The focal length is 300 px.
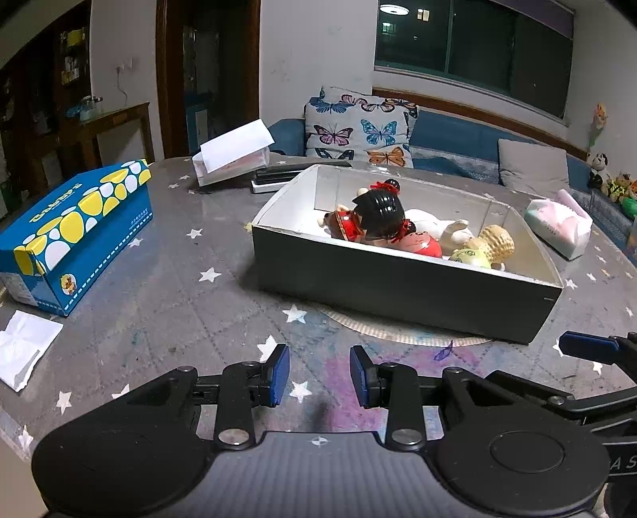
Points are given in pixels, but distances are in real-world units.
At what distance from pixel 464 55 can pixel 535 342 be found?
2855mm

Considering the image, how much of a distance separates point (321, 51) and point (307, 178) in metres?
1.85

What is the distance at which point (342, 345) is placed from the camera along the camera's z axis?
0.792 ft

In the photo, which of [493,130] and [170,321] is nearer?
[170,321]

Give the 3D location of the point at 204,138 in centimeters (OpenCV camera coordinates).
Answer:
(-138.7, -167.8, 303.3)

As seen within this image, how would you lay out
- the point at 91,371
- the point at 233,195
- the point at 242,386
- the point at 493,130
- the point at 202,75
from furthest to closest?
the point at 202,75 > the point at 493,130 > the point at 233,195 > the point at 91,371 > the point at 242,386

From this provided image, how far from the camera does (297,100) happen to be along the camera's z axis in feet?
5.91

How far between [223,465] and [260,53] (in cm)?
226.0

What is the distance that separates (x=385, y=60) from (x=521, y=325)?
105.65 inches

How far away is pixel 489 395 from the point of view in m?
0.08

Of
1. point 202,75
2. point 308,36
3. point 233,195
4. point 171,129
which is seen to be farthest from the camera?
point 202,75

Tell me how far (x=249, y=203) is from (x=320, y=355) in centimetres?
29.7

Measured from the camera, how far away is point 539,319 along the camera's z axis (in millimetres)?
218

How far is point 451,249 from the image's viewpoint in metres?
0.33

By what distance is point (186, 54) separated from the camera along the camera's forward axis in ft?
8.51

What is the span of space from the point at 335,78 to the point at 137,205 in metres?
1.88

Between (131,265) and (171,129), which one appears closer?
(131,265)

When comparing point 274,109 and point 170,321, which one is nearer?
point 170,321

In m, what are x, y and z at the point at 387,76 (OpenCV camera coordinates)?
(0.545, -1.663, 1.966)

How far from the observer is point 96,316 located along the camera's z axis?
0.799ft

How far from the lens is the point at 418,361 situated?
23.0 cm

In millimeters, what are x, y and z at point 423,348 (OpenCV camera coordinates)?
(88, 59, 241)

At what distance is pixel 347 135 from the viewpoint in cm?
152.6
